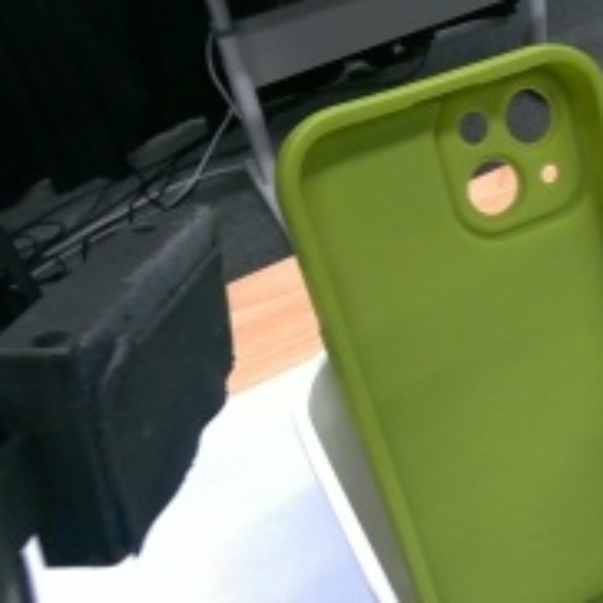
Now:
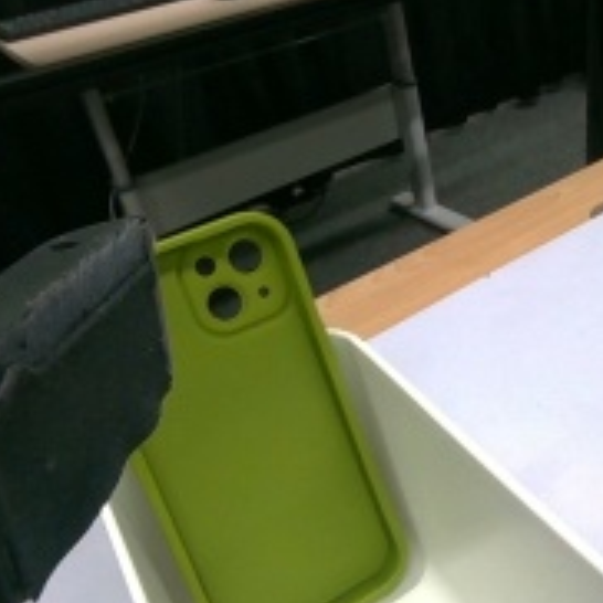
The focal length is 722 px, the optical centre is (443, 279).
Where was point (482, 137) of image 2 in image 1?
[599, 2]
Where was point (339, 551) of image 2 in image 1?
out of view
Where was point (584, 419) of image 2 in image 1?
out of view
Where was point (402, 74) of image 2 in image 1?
out of view
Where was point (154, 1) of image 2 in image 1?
out of view
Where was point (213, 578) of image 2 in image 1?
[444, 568]
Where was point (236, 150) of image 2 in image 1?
out of view
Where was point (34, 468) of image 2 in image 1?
on the gripper
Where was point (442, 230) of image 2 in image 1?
hidden
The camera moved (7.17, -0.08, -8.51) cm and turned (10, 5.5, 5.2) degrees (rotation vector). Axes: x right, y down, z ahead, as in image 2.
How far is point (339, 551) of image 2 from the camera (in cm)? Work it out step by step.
In image 1: out of view, so can't triangulate
Depth ≈ 26.8 cm
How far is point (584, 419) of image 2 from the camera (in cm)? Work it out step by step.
In image 1: out of view, so can't triangulate
Depth ≈ 34.8 cm
